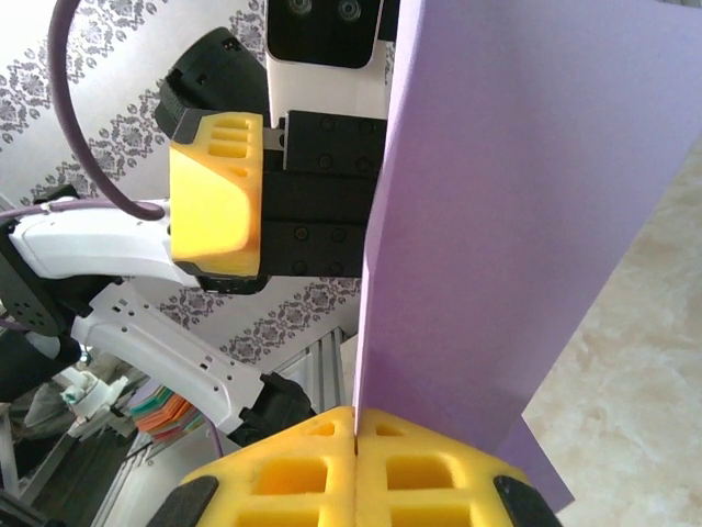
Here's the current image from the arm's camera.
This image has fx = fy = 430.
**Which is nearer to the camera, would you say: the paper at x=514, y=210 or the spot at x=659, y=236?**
The paper at x=514, y=210

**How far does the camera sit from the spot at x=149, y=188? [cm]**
69.1cm

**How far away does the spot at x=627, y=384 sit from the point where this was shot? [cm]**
39.0cm

